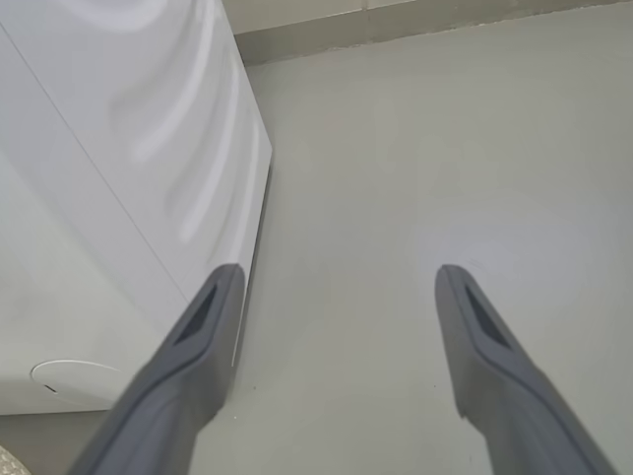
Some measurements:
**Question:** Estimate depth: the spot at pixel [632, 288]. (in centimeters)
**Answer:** The depth is 47.8 centimeters.

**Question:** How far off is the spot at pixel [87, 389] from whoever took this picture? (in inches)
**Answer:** About 18.6 inches from the camera.

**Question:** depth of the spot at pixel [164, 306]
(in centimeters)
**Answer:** The depth is 39.9 centimeters.

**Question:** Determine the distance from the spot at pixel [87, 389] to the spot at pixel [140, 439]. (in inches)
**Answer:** Approximately 18.4 inches.

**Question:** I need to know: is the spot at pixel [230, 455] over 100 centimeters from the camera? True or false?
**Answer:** false

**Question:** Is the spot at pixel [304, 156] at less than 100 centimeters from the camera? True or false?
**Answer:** true

